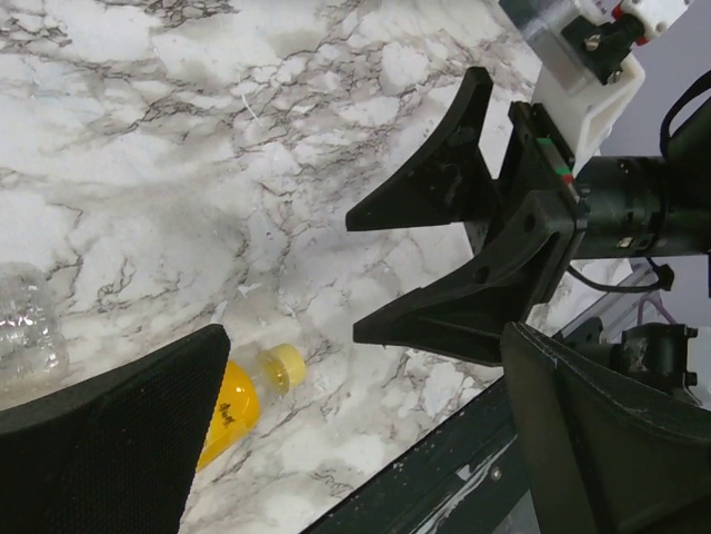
From the lens, pixel (x=101, y=303) is about 11.3 in away.
The picture puts pixel (x=152, y=324) at a depth of 11.9 in.
Pixel (x=684, y=384) appears at a camera distance of 17.2 in.
Taking depth into account, pixel (x=152, y=324) and pixel (x=196, y=393) are 7.7 in apart.
The camera is separated from pixel (x=633, y=300) by 28.0 in.
The segment joining pixel (x=101, y=303) and pixel (x=684, y=384) has a length of 19.5 in.
